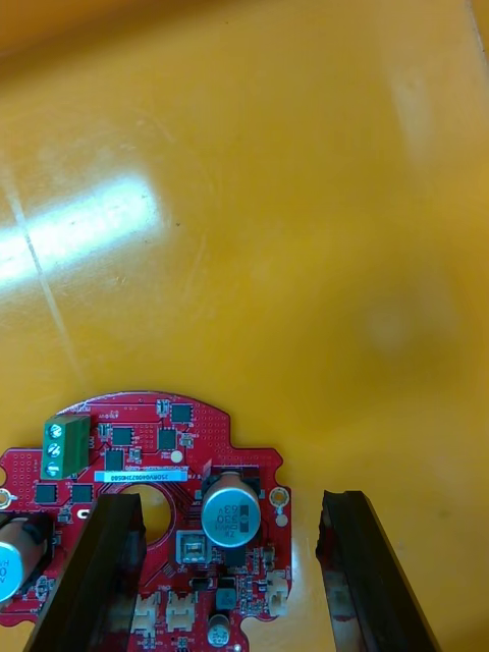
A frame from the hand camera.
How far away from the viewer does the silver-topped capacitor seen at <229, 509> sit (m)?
I'd estimate 0.106 m.

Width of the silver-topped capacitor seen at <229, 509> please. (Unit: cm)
1.5 cm, roughly.

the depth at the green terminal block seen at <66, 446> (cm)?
Roughly 11.0 cm.

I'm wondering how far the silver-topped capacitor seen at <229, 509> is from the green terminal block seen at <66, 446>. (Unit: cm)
4.8 cm

